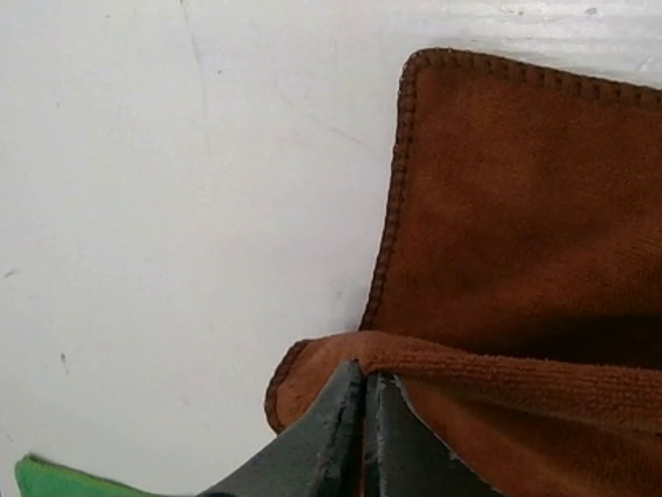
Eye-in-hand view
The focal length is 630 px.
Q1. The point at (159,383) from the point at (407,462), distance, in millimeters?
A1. Approximately 215 millimeters.

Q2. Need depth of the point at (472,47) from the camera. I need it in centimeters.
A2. 17 centimeters, roughly.

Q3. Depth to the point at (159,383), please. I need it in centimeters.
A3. Roughly 28 centimeters.

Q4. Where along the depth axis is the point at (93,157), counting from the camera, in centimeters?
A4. The depth is 26 centimeters.

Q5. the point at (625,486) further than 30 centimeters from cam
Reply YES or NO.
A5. NO

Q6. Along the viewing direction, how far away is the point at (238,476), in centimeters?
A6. Estimated at 8 centimeters.

